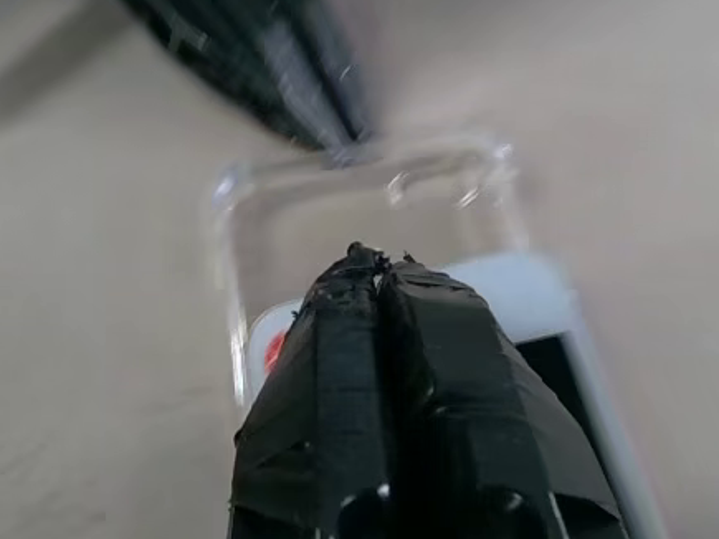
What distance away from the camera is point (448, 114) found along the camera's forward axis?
0.424ft

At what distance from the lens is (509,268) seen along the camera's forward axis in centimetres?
11.8

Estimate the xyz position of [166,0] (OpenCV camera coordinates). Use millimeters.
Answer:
(-38, -53, 122)

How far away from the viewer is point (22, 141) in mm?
134

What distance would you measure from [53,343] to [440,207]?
0.079m

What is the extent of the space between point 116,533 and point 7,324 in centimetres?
4.5

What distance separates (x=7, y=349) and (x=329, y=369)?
0.084 m

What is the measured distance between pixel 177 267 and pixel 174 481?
40mm

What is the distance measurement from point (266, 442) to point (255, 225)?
6.7 cm

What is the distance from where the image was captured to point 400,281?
8.7 centimetres

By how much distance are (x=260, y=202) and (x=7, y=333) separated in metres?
0.056

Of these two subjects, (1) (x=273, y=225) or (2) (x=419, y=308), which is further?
(1) (x=273, y=225)

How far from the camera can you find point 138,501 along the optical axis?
0.113 m

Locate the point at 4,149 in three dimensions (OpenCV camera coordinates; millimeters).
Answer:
(-77, -26, 134)

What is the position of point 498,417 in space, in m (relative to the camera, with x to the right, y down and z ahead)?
(0.013, 0.014, 0.063)

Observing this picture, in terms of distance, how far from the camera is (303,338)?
2.97 inches

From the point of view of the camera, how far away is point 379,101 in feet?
0.425

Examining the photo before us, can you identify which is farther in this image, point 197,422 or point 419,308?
point 197,422

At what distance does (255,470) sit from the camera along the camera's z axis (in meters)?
0.063

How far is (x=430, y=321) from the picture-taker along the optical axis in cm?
7.4

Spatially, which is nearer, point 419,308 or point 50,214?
point 419,308
